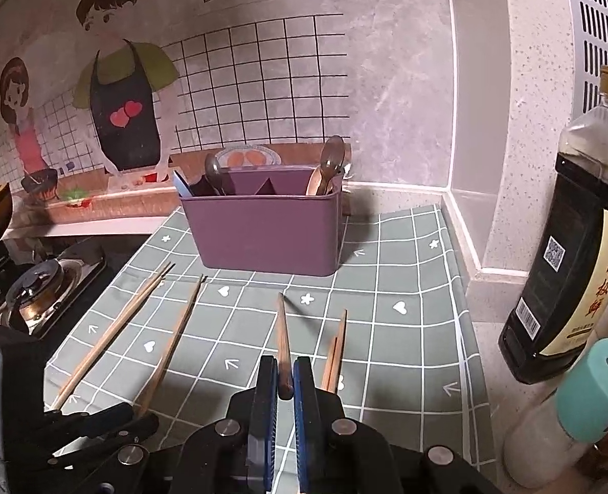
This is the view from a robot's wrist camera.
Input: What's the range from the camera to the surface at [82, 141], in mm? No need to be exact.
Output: 518 mm
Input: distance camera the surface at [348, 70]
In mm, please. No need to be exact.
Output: 378 mm
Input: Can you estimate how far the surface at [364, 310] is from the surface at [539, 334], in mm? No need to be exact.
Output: 178 mm
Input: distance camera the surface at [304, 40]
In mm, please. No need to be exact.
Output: 364 mm
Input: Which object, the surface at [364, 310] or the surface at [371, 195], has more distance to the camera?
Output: the surface at [371, 195]
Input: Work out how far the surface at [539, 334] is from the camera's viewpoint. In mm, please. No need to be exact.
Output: 194 mm
